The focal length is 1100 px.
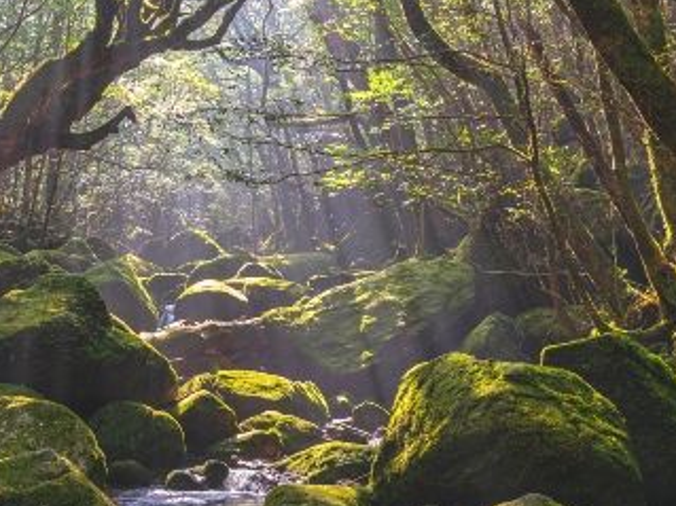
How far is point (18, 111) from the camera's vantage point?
60.2 feet

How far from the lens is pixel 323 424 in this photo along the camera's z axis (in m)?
18.9

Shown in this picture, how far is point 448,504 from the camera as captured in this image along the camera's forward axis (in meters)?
10.4

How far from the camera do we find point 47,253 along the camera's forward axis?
26.5m

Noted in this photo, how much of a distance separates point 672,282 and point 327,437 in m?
7.19

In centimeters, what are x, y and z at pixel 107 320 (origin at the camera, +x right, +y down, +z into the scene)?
(-341, 101, 1602)

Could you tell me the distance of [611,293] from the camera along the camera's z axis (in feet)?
45.6

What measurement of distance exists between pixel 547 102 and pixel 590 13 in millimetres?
10741

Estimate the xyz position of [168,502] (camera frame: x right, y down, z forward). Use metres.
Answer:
(-2.00, 2.95, 12.87)

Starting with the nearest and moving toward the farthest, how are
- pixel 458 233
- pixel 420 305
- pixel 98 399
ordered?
pixel 98 399 → pixel 420 305 → pixel 458 233

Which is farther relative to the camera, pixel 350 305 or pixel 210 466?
pixel 350 305

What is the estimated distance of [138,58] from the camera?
18753mm

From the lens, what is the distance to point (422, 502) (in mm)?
10511

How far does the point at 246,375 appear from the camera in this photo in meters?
19.9

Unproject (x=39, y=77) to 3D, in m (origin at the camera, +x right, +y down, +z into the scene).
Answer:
(-5.15, -3.04, 18.50)

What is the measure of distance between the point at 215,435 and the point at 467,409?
23.0 ft

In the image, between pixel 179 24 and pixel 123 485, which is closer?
pixel 123 485

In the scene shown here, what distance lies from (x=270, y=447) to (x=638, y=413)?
6769mm

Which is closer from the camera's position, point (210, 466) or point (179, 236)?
point (210, 466)

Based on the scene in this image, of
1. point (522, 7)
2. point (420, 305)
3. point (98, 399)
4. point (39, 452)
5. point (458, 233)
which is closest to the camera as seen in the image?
point (39, 452)

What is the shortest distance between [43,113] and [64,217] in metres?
17.7

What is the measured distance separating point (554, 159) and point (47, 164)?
18.9 m

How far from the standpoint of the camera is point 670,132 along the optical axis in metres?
7.69
